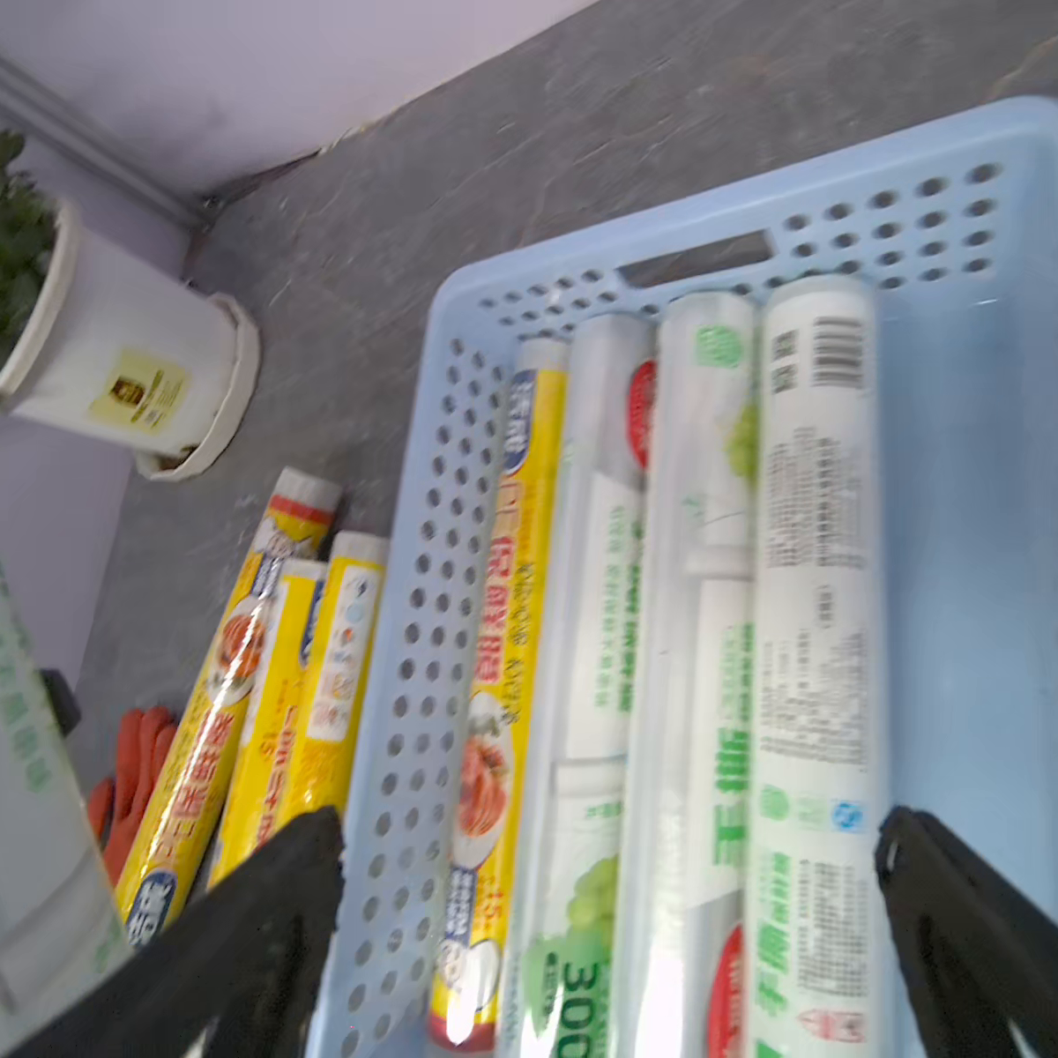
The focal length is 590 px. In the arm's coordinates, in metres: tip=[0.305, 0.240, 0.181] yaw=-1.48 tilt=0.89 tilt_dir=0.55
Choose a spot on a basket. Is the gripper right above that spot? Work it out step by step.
Basket: at (950, 211)
Where the gripper would land: (779, 786)
Gap right in the image ≈ 0.076 m
Gap up in the image ≈ 0.179 m
Image right, in the arm's axes = (cos(yaw), sin(yaw)) = (cos(-1.48), sin(-1.48)) = (0.091, -0.996)
Image up, in the arm's axes = (-sin(yaw), cos(yaw)) = (0.996, 0.091)
Move = gap right × image right + gap up × image up = 0.076 × (0.091, -0.996) + 0.179 × (0.996, 0.091) = (0.185, -0.059) m
Target = tip + move = (0.305, 0.240) + (0.185, -0.059) = (0.490, 0.181) m
Distance to move = √(0.185² + (-0.059)²) = 0.194 m
Lined up (within 0.02 m)? 0.194 ≥ 0.02, so no
